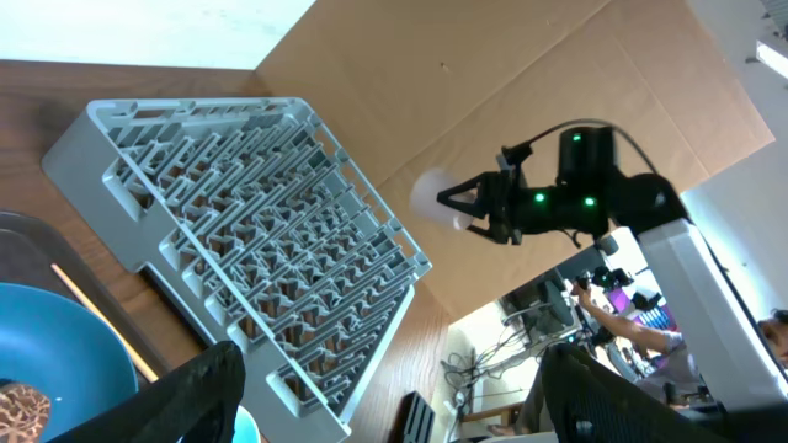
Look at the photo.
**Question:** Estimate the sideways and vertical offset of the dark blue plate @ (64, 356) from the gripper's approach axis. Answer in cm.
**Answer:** left: 29.3 cm; down: 18.8 cm

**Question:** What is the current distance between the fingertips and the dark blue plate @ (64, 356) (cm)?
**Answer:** about 39.7 cm

